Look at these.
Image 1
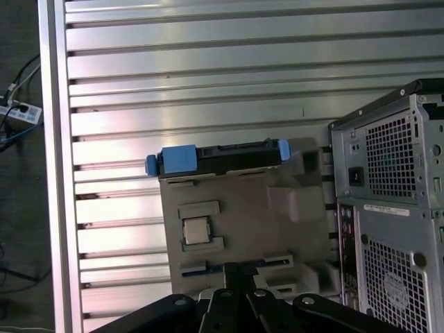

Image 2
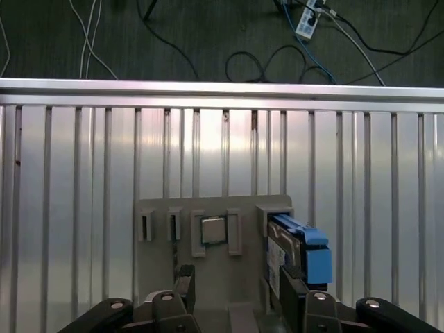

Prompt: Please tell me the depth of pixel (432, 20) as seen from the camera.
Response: Approximately 129.8 centimeters

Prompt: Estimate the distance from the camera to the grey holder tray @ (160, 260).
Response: Approximately 36.1 centimeters

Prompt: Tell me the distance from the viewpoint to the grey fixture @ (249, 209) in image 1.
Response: Approximately 36.9 centimeters

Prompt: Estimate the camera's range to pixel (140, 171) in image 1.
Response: Approximately 37.7 centimeters

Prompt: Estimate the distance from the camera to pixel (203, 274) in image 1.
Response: Approximately 34.2 centimeters

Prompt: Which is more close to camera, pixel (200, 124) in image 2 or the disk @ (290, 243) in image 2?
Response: The disk @ (290, 243) in image 2

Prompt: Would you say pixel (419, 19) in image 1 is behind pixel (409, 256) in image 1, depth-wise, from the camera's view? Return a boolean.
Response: True

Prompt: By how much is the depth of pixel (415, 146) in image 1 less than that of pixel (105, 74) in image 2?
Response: 99.0 centimeters

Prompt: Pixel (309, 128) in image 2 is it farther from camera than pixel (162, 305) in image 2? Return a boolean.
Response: True

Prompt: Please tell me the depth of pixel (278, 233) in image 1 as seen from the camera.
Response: Approximately 37.0 centimeters

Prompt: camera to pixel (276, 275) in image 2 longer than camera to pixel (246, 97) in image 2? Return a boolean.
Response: False

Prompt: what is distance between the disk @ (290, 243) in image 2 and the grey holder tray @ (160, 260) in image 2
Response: Approximately 19.3 centimeters

